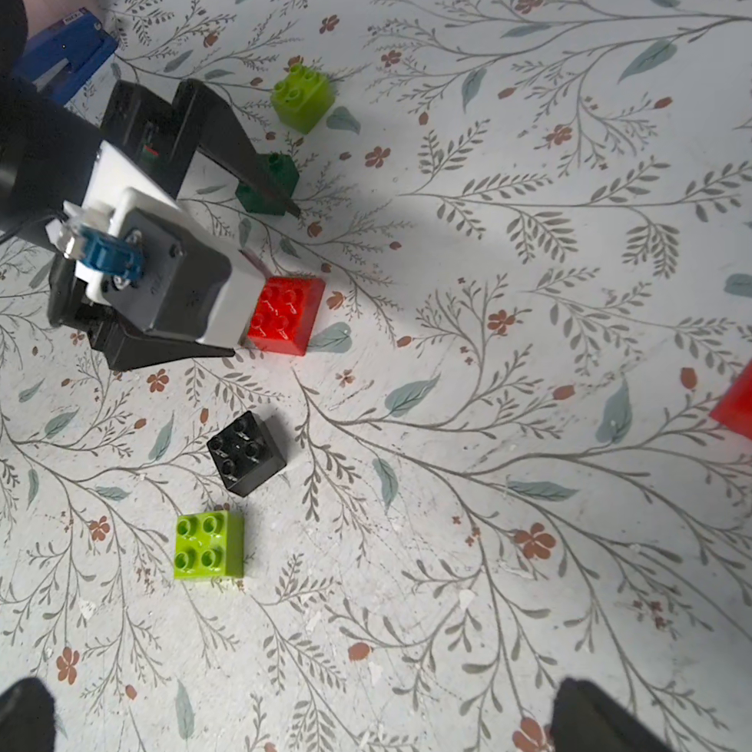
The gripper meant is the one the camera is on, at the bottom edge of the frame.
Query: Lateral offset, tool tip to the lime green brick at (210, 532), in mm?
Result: 53 left
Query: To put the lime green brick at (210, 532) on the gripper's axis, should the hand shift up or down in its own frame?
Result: down
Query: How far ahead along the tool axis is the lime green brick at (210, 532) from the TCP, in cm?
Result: 15.4
